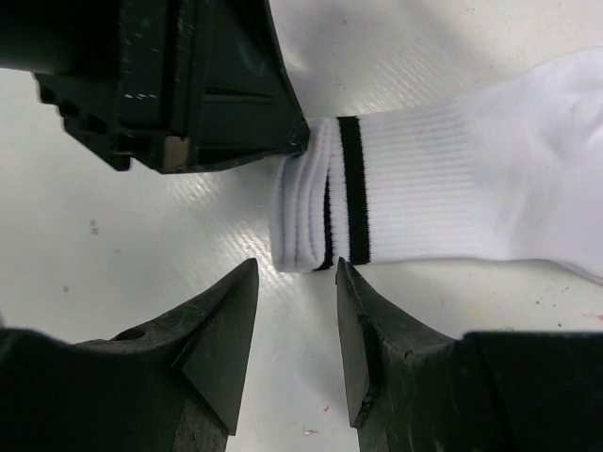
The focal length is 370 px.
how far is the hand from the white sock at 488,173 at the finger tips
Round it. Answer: roughly 10 centimetres
